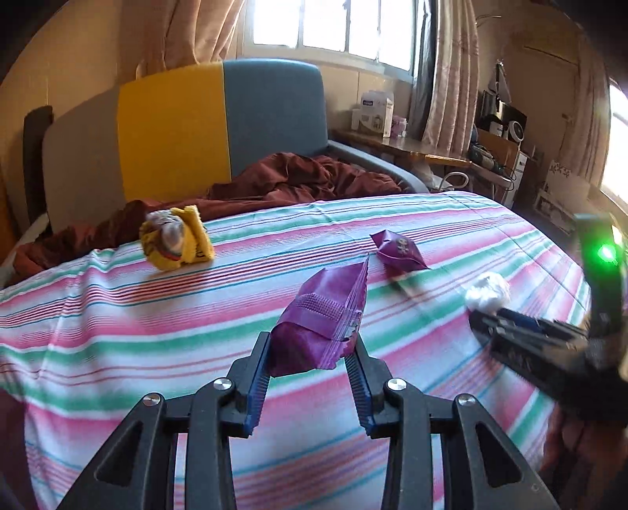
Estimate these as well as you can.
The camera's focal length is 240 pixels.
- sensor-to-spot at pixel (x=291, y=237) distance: 27.4 cm
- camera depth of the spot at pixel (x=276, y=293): 20.4 cm
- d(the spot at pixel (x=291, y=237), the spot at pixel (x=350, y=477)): 23.9 cm
